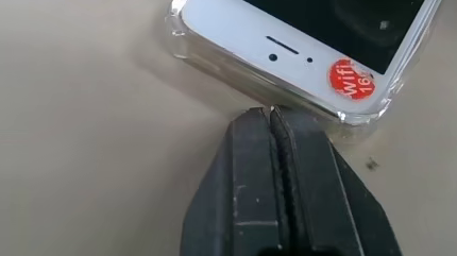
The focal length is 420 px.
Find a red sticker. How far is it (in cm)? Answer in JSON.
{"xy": [353, 78], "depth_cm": 10.6}
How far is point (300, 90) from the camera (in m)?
0.103
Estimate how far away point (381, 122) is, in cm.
11.0
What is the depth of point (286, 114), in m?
0.091
